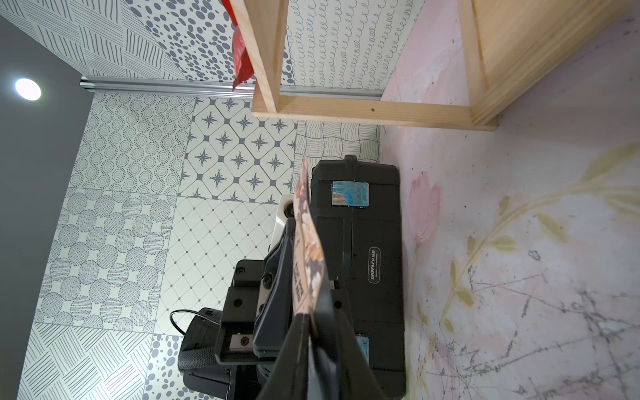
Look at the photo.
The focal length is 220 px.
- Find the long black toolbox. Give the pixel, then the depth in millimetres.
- <363, 259>, 412 millimetres
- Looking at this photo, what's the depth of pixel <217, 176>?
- Around 666 millimetres
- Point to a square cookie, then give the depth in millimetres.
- No square cookie visible
